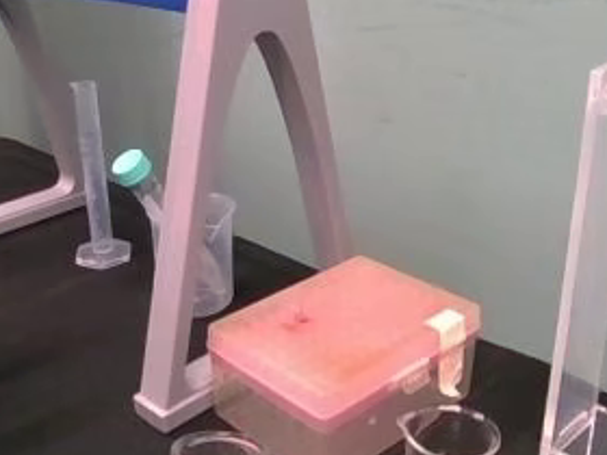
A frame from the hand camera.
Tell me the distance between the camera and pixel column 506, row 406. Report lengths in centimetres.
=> 47 cm from the camera.
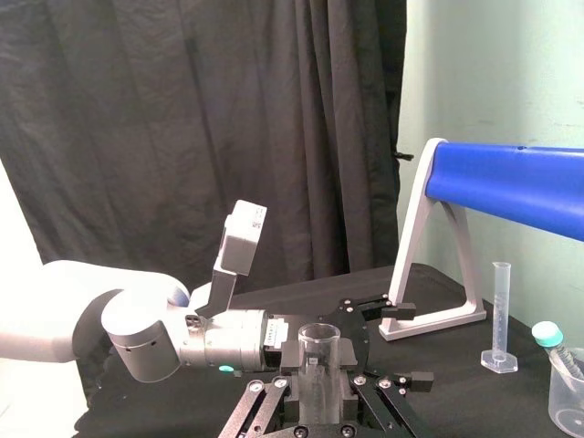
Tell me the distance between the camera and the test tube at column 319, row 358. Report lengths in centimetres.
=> 15 cm from the camera.
